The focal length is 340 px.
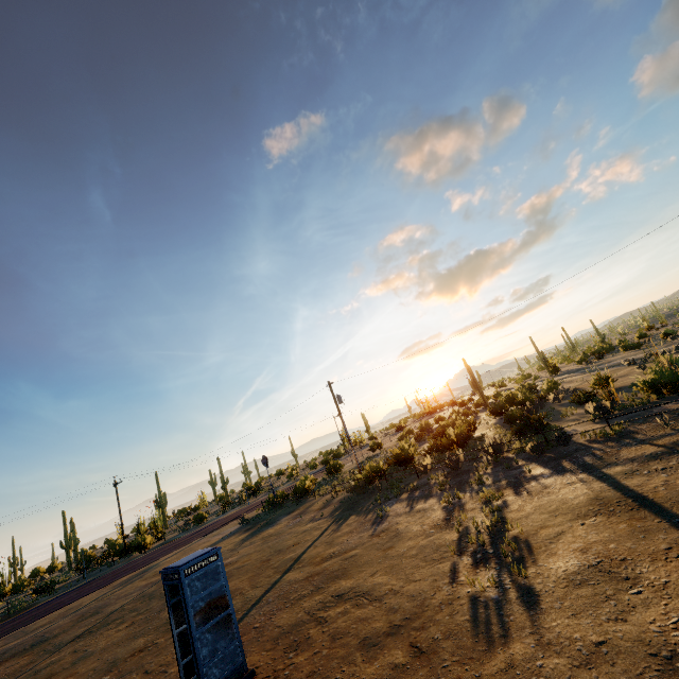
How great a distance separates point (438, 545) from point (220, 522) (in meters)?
32.2

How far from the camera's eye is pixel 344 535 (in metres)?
15.4

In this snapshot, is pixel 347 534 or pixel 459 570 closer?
pixel 459 570

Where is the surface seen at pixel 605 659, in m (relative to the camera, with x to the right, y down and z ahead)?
(3.68, 4.42, 4.70)

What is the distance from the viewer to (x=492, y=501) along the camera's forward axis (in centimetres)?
1264

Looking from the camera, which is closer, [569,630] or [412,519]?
[569,630]

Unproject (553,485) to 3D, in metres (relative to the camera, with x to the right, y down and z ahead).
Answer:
(7.46, 5.09, 11.85)

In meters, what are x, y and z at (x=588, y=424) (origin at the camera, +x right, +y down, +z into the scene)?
(13.63, 4.68, 18.59)

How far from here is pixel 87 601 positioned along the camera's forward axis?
2125 centimetres

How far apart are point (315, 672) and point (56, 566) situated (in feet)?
232

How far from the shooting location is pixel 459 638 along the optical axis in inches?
245

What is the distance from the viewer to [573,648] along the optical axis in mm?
5051

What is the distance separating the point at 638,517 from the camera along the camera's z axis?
7.96m

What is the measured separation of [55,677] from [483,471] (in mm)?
18718

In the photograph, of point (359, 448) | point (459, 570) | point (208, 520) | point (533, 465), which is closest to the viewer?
point (459, 570)

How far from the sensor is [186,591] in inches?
286

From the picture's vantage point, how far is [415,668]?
5.90 m

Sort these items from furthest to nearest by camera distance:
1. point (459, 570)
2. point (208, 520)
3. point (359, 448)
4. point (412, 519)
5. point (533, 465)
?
point (359, 448) → point (208, 520) → point (533, 465) → point (412, 519) → point (459, 570)

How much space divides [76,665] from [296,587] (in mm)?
8559

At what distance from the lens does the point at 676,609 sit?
16.6 ft

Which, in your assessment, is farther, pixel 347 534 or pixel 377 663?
pixel 347 534

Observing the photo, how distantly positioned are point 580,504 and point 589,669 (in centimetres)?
607

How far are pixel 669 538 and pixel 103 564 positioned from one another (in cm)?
4750
